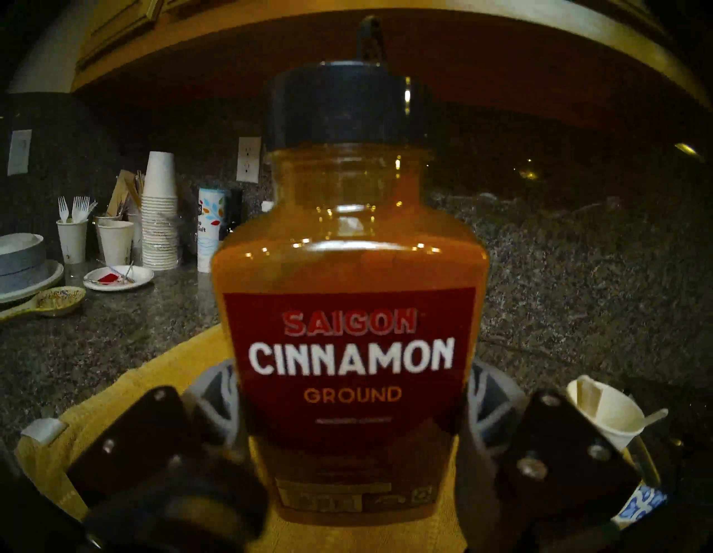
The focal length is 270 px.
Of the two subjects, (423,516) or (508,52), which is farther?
(508,52)

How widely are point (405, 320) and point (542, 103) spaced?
52.6 cm

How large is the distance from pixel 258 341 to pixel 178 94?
84.7cm

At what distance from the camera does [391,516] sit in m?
0.095

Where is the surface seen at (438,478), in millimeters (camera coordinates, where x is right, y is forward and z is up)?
(31, 92, -75)

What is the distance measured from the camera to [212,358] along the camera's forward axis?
0.356m

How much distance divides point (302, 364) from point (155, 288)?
62.7 cm

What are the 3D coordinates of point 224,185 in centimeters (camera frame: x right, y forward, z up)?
(-34.6, 68.3, 24.3)

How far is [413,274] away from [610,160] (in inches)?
24.01

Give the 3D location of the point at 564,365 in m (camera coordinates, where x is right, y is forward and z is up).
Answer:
(0.427, 0.499, -0.181)

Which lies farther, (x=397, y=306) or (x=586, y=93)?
(x=586, y=93)

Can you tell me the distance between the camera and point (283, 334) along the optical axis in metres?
0.071

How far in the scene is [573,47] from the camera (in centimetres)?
21.1

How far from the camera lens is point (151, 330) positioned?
0.396 metres

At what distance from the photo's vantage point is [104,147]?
62.7 cm

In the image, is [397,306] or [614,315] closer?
[397,306]

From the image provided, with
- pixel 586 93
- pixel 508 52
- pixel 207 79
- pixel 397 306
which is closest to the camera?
pixel 397 306

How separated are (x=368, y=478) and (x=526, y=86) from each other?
0.505 meters

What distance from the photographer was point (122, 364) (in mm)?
307

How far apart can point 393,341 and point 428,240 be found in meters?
0.028

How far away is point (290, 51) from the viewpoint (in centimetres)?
36.8

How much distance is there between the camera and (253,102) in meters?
0.606

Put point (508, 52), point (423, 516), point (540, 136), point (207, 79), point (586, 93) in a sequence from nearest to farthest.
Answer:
point (423, 516), point (508, 52), point (586, 93), point (540, 136), point (207, 79)
